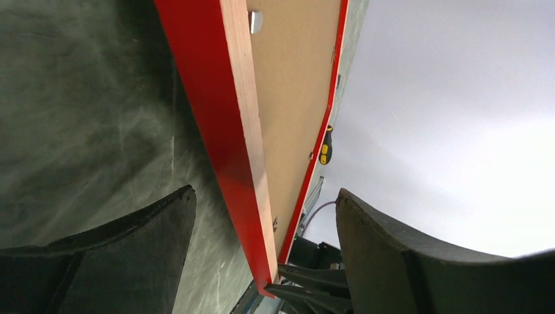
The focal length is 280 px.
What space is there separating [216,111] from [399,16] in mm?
683

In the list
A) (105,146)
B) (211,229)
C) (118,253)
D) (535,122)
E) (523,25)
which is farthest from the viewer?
(535,122)

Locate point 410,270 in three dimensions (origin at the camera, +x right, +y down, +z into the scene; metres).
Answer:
(0.031, 0.026, 0.065)

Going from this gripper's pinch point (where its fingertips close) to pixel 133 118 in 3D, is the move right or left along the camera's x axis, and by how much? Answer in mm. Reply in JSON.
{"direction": "left", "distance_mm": 64}

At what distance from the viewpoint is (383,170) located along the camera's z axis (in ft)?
2.542

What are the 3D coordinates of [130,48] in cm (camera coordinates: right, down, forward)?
(-6.4, -4.9, 12.3)

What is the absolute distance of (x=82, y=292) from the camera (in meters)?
0.063

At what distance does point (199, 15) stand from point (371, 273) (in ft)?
0.316

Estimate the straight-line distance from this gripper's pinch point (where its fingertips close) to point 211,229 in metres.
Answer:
0.131

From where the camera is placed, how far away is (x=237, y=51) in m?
0.094

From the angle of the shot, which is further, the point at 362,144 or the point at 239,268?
the point at 362,144

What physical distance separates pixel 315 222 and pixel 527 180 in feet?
1.834

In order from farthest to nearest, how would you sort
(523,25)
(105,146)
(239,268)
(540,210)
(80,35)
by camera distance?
(540,210), (523,25), (239,268), (105,146), (80,35)

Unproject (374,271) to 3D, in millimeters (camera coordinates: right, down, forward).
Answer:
(31, 36, 89)

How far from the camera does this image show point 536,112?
1.964 feet

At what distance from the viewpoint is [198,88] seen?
10.5 cm

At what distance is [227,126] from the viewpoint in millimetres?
115

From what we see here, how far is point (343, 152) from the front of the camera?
805mm

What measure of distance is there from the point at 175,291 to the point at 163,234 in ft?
0.100

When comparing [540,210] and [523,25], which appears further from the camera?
[540,210]

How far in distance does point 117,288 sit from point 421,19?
0.747 m

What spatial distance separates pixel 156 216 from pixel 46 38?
0.229 feet

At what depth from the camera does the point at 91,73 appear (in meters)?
0.111

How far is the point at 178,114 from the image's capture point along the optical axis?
0.544 ft

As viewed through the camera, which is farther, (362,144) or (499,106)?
(362,144)

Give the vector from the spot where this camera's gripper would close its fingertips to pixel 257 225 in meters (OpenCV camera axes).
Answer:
(-0.006, 0.024, 0.027)

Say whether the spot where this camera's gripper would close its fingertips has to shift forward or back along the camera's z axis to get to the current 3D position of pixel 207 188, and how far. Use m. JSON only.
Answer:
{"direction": "forward", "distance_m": 0.078}
